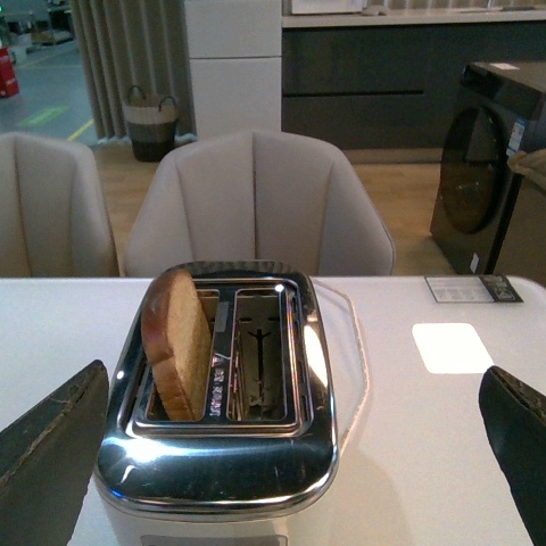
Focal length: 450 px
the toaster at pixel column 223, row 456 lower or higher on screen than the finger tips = lower
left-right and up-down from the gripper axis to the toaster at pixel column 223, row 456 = left: 3cm / down: 15cm
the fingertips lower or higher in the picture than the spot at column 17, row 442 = higher
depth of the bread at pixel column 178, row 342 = 32cm
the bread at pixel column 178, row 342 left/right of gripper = left
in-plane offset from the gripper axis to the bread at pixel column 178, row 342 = left: 6cm / down: 13cm
